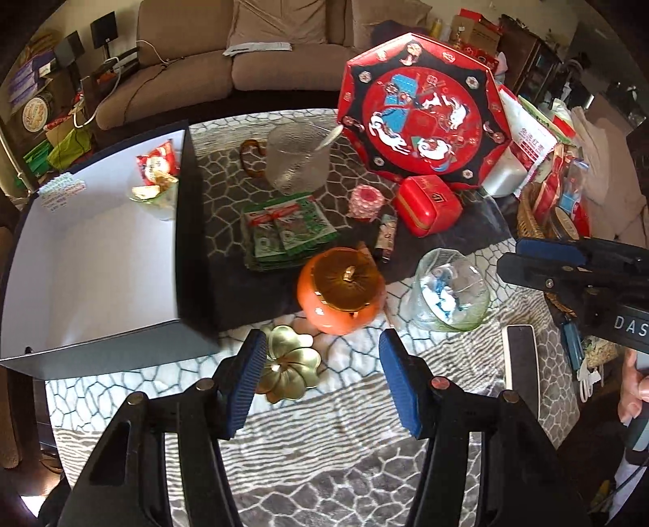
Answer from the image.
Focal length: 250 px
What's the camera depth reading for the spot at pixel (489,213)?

411mm

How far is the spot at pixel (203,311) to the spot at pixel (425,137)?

359mm

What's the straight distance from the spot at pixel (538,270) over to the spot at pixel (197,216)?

329mm

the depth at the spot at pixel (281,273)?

295mm

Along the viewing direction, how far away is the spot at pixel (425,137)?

305mm

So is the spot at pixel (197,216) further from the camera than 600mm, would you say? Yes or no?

no

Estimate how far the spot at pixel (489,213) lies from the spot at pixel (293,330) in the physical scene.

433mm

